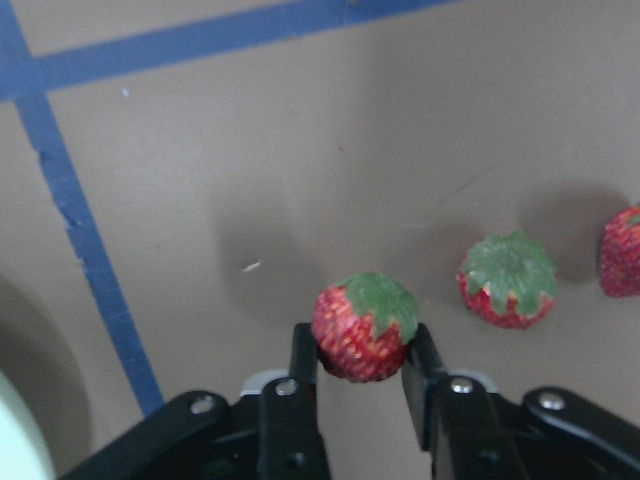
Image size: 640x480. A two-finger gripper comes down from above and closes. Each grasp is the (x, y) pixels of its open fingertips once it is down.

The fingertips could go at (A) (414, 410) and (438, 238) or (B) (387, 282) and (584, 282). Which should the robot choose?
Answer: B

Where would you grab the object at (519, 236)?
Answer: [[440, 319], [548, 210]]

